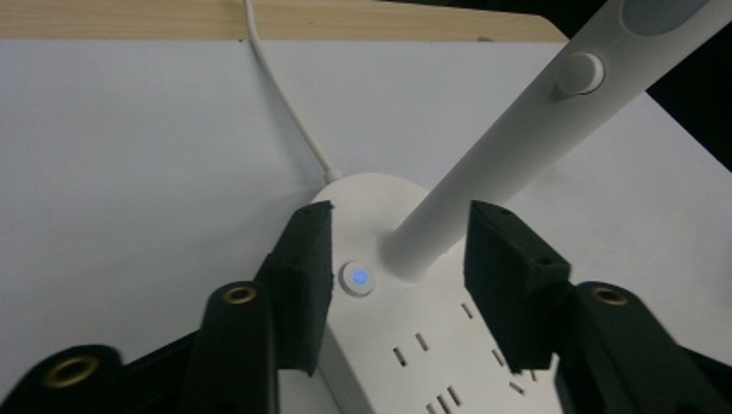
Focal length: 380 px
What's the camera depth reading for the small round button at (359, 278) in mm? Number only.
160
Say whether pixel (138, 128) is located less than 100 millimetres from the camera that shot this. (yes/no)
No
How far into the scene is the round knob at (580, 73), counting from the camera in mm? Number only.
88
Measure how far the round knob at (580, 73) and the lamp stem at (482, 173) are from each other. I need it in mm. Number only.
40
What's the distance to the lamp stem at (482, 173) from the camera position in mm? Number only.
120
